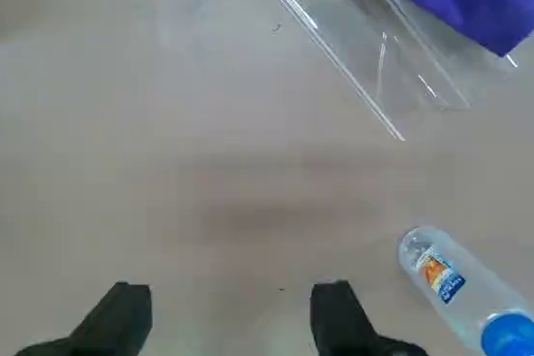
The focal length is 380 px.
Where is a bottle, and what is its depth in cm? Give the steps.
Position in the image: (458, 300)
Edge pixels: (446, 323), (495, 274)
Span in pixels = sqrt((495 - 446)^2 + (323 - 274)^2) = 69 px
True span ≈ 8.7 cm
Distance from the camera = focal length * true span / span in pixels = 380 * 8.7 / 69 = 47.9 cm
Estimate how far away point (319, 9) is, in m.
0.547
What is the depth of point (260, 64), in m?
0.565
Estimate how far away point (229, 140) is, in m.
0.592
